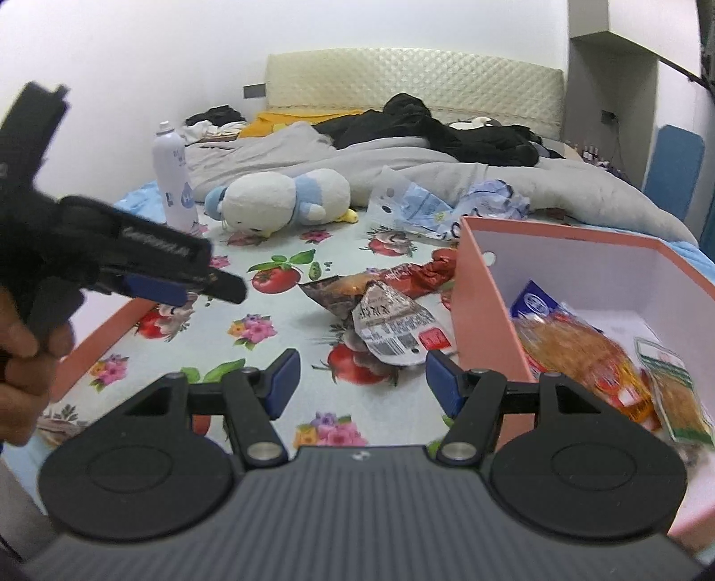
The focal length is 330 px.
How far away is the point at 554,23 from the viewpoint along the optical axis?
1.306m

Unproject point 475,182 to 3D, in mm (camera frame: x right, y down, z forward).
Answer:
(240, -203, 658)

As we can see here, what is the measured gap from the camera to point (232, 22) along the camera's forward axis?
159.1 centimetres

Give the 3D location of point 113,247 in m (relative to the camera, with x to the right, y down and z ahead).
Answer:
(-0.109, -0.013, 0.115)

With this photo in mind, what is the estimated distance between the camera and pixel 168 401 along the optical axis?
0.074 m

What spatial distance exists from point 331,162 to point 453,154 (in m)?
0.353

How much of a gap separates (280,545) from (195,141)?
2.034 m

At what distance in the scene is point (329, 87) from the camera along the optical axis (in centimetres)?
170.3

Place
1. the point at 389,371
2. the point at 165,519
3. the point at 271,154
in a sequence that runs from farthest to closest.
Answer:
the point at 271,154
the point at 389,371
the point at 165,519

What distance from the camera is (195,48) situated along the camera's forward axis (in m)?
1.535

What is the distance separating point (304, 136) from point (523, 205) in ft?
2.410

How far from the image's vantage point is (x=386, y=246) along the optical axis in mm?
530

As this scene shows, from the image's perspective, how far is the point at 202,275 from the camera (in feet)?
0.524

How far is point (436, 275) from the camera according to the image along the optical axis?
1.384 feet

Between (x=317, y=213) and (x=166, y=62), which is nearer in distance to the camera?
(x=317, y=213)

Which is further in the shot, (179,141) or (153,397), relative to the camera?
(179,141)

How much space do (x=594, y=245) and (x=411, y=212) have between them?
1.112ft

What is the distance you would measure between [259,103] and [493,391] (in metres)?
2.278

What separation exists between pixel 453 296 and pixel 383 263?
13.8cm

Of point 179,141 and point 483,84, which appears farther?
point 483,84

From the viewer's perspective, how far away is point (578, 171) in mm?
794

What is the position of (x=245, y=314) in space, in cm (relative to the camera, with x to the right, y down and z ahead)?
(-14.1, 4.4, 38.1)

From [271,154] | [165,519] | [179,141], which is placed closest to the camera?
[165,519]
